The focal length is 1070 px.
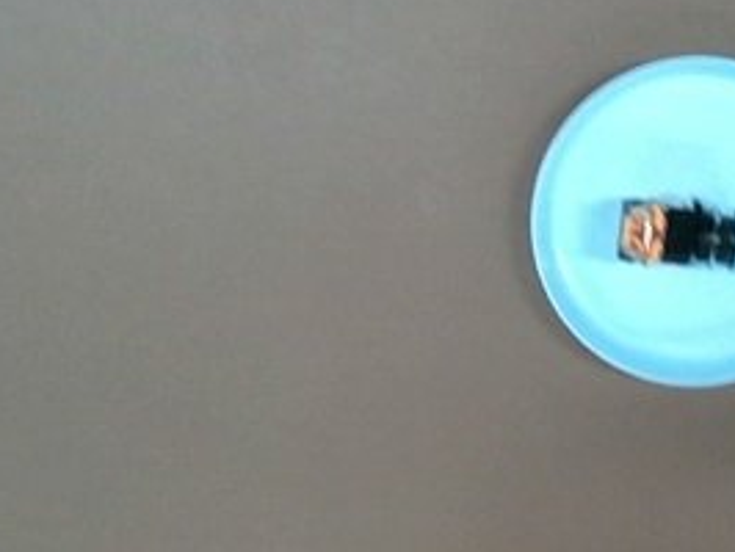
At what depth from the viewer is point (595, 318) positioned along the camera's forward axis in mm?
606

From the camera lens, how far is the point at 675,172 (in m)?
0.589

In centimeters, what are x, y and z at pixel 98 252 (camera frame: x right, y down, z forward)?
(-15.3, -1.3, 66.2)

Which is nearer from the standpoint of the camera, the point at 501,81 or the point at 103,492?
the point at 501,81

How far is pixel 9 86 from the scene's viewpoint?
2.158ft

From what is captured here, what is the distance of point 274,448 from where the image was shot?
26.00 inches

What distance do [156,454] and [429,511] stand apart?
0.169 m

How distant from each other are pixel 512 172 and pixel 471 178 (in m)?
0.024

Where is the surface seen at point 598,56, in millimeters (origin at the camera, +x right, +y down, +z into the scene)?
(130, -124, 594)

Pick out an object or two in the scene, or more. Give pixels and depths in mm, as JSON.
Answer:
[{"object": "switch", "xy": [683, 235], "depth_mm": 567}]

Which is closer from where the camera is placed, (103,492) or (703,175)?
(703,175)

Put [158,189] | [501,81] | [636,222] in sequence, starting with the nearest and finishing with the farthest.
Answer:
[636,222] → [501,81] → [158,189]

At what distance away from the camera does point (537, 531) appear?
63.8cm

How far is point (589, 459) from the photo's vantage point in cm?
62.7

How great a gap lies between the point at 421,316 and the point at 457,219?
2.40 inches

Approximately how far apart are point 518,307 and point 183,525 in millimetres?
246

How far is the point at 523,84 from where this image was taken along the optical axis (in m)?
0.604

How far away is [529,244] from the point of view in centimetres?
61.6
